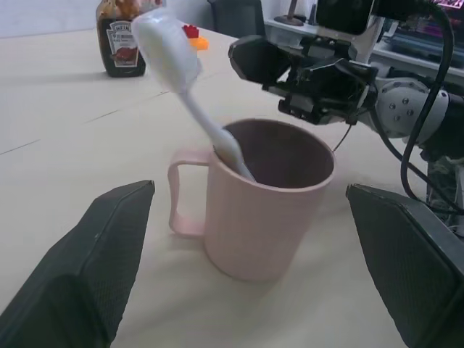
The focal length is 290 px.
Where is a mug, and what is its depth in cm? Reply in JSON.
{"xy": [257, 222], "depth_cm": 17.2}
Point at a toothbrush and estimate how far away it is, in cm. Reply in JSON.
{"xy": [167, 51], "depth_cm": 13.9}
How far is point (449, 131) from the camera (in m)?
0.266
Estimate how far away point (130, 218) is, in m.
0.078
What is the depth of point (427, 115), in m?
0.263
